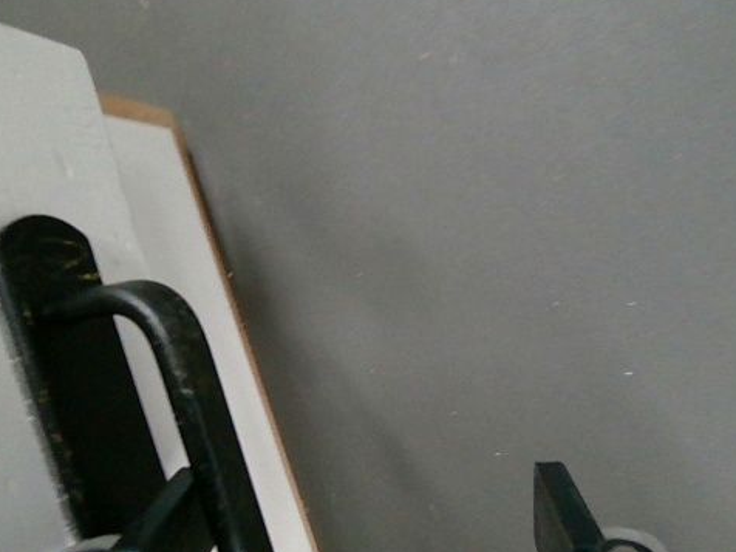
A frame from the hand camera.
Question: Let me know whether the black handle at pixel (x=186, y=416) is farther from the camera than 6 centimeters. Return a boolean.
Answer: true

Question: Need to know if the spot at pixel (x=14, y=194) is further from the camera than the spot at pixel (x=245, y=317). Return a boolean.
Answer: false

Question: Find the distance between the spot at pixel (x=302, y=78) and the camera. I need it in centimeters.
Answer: approx. 29.3 centimeters

